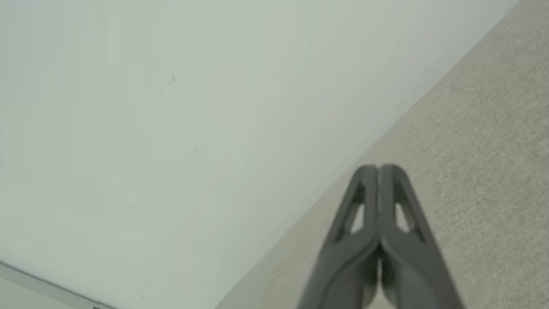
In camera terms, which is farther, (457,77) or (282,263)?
(282,263)

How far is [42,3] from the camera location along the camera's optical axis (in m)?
0.719

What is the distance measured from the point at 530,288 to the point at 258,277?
451 mm

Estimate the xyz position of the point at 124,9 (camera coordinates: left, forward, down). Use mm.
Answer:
(215, 686, -214)

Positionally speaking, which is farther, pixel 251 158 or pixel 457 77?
pixel 251 158

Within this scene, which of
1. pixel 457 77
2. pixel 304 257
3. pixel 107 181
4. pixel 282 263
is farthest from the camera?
pixel 107 181

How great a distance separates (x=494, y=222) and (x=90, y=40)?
0.687m

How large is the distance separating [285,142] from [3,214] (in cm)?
67.4

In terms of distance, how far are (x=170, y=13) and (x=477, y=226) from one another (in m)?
0.570

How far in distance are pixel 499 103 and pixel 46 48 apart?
0.719 m

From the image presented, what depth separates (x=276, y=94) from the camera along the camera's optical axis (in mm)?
700

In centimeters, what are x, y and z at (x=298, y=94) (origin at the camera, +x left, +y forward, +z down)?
(-3.8, 68.9, -9.6)

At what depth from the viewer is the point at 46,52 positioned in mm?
769

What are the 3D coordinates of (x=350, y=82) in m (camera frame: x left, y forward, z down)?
(-0.117, 0.653, -0.113)

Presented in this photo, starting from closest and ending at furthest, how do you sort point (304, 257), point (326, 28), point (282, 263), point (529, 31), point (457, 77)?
point (529, 31)
point (457, 77)
point (304, 257)
point (282, 263)
point (326, 28)

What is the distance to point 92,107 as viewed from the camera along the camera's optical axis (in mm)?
811

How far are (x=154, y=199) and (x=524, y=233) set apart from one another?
798 mm

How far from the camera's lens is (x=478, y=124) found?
0.952 ft

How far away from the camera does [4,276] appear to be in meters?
1.143

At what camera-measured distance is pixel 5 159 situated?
94.0cm

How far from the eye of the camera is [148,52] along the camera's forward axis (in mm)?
718

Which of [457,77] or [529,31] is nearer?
[529,31]

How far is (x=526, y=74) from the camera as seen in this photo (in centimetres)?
26.9
